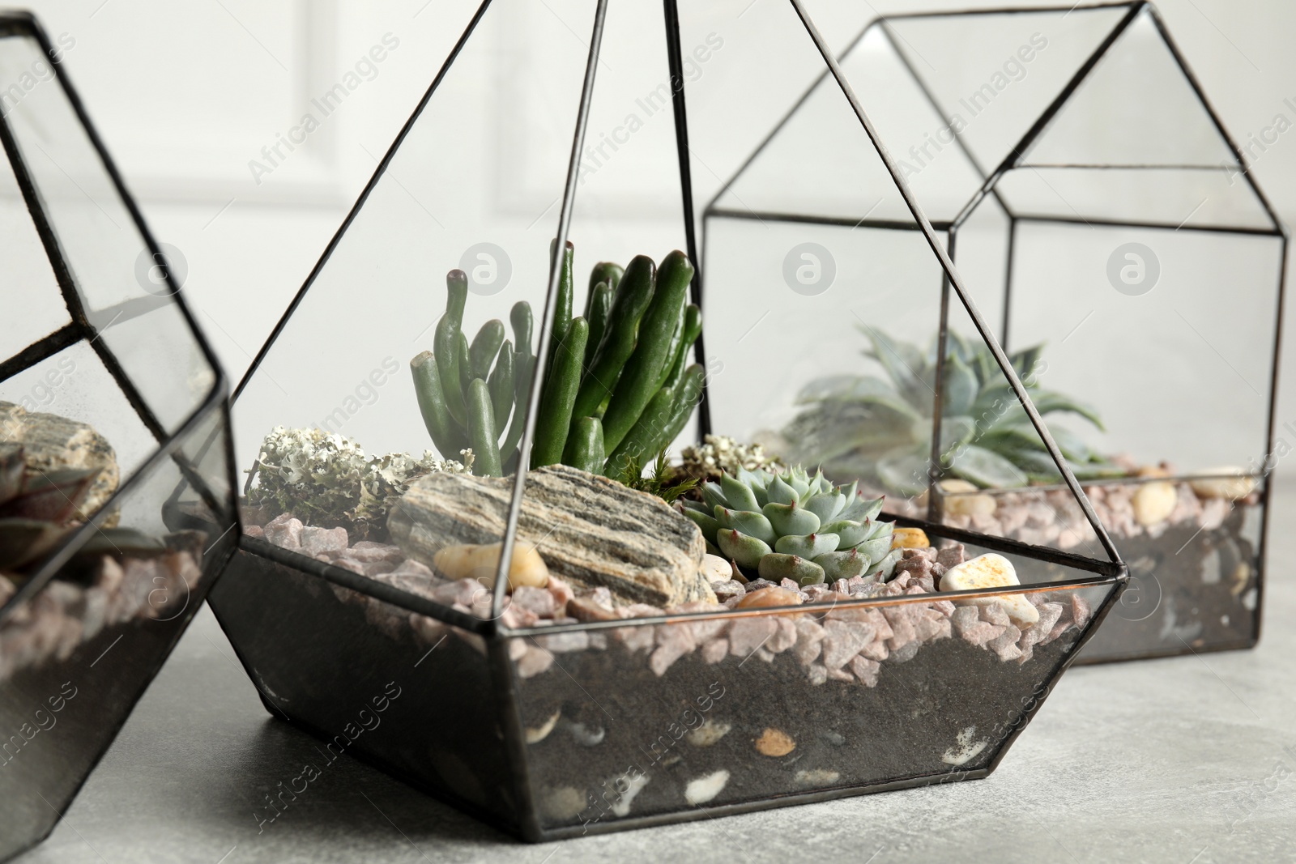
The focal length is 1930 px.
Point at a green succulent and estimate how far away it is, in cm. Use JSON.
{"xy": [967, 423], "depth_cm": 65.5}
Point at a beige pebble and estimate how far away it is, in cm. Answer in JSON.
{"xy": [489, 563], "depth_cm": 46.2}
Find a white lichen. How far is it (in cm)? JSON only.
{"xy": [336, 478], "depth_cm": 53.0}
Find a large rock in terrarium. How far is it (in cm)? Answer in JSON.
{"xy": [564, 530], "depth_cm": 50.0}
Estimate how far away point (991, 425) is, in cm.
66.2
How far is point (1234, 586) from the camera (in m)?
0.687
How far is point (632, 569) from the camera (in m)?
0.491
